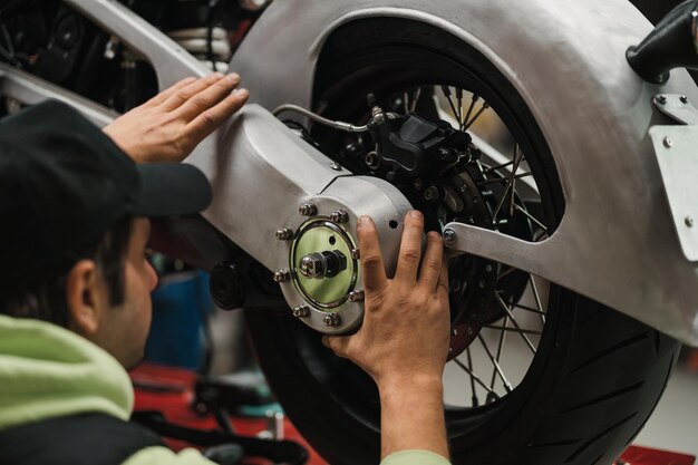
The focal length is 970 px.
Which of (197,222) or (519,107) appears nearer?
(519,107)

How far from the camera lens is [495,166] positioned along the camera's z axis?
1.36 metres

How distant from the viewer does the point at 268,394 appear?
2.21 metres

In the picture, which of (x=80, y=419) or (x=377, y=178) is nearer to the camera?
(x=80, y=419)

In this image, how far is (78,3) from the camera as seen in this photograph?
148cm

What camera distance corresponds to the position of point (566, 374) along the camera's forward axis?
1.12 meters

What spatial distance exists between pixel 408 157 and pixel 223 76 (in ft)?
0.98

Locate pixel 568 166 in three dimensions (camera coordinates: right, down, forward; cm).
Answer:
(24, -7, 105)

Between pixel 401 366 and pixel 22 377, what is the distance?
42 centimetres

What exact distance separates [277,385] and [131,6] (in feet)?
2.16

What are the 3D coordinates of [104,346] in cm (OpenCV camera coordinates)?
(-23, 11, 91)

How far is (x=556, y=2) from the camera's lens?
42.3 inches

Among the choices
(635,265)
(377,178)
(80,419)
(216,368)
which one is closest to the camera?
(80,419)

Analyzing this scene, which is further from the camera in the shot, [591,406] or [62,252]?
[591,406]

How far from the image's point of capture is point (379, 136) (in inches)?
48.4

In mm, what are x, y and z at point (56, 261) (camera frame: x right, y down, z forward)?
(-249, 25, 825)

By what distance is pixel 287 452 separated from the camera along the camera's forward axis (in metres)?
1.75

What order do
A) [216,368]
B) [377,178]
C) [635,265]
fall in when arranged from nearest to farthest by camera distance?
[635,265], [377,178], [216,368]

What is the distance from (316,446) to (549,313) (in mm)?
467

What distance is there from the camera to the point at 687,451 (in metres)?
1.38

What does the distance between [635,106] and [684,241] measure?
151 millimetres

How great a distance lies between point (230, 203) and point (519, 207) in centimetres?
38

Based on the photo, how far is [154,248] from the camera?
1.70 meters
